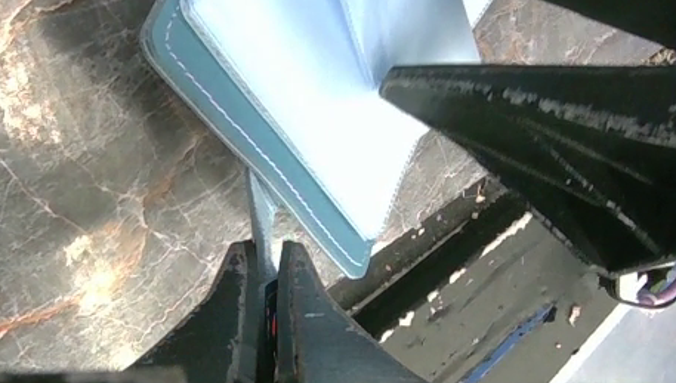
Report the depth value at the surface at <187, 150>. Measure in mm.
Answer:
168 millimeters.
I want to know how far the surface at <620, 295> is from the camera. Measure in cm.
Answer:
40.5 centimeters.
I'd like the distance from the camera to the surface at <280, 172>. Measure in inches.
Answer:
6.1 inches.
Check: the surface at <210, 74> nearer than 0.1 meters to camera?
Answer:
Nope.
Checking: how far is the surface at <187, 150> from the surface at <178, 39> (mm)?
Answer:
48 millimeters.
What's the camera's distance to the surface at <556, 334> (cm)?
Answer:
35.5 centimeters.
